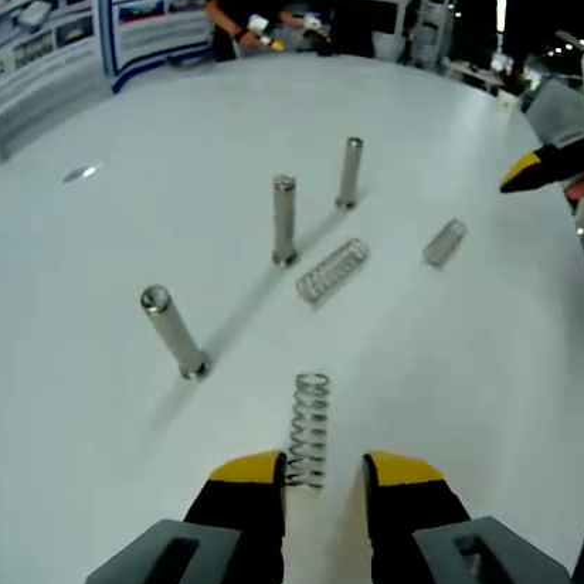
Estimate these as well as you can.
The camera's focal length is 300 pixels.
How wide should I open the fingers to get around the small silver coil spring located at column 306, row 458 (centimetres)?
1.6 centimetres
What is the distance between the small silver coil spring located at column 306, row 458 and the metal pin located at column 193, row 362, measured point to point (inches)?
2.7 inches
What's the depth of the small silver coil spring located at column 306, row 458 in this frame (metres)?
0.122 metres
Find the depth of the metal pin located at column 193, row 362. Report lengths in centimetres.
12.9 centimetres
